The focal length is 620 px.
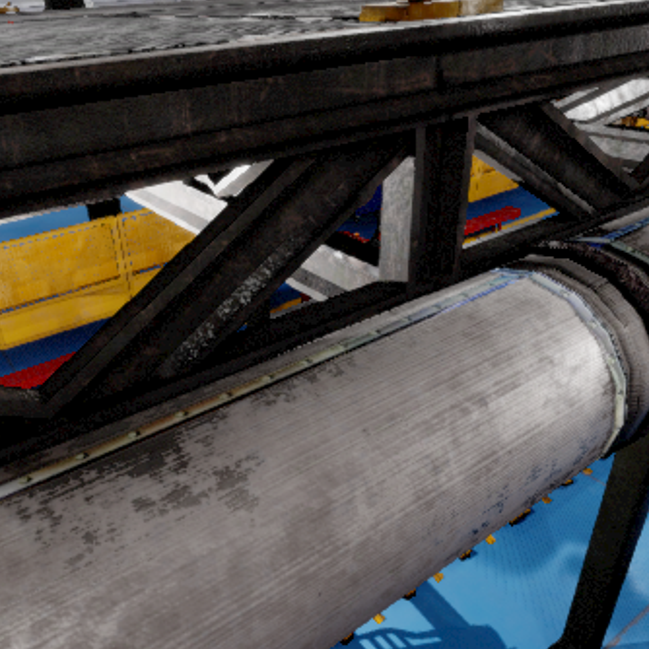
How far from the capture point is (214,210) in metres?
2.48

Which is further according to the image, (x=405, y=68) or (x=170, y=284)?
(x=405, y=68)

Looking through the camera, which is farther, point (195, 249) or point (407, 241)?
point (407, 241)

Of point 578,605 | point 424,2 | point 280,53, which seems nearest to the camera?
point 280,53

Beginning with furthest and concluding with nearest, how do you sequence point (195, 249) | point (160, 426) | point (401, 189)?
1. point (401, 189)
2. point (195, 249)
3. point (160, 426)

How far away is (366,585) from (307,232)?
74 centimetres

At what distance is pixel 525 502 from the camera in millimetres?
1196

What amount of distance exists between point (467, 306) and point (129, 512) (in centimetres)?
76

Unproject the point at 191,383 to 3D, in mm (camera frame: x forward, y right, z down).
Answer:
(1271, -281, 125)

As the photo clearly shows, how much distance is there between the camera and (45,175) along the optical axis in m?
0.96

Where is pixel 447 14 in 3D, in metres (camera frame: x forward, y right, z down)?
(1.35, 0.25, -0.64)

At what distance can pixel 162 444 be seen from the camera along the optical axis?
87cm

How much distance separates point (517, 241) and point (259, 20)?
37.9 inches

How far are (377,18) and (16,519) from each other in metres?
1.18

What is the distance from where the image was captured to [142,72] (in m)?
0.98

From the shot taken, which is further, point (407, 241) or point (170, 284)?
point (407, 241)

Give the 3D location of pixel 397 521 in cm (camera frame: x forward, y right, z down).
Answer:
(95, 11, 30)

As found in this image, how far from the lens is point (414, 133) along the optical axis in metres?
1.42

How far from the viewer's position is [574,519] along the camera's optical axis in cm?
573

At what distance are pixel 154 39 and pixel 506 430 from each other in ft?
3.32

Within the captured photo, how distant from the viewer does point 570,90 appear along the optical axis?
1.72 metres

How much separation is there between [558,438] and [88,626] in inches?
34.1

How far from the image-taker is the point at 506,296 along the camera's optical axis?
4.23 feet
